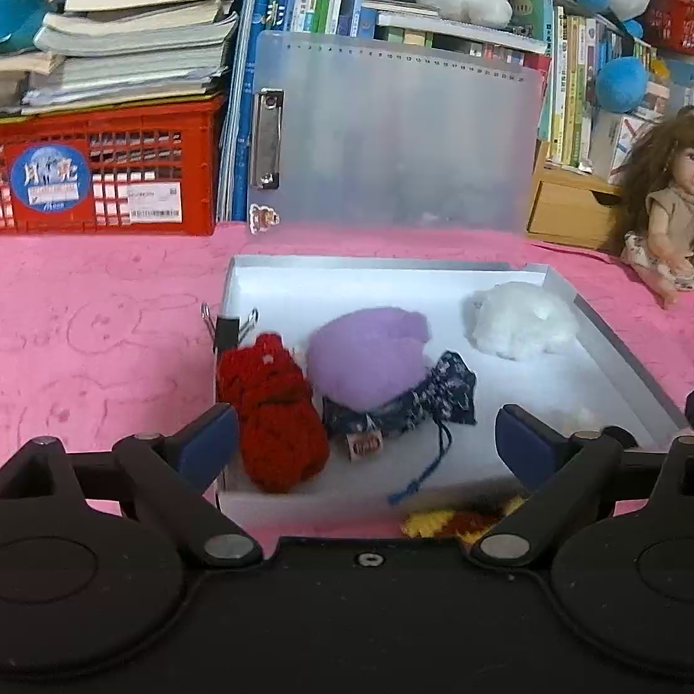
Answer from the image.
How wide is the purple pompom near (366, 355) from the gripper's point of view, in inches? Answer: 2.5
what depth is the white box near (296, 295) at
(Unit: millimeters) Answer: 386
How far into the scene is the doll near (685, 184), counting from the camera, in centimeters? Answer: 48.3
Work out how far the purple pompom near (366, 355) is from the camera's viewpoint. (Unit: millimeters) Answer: 251
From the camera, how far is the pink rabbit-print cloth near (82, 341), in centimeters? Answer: 30.7
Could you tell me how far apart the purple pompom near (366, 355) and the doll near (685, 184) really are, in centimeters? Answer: 49.3
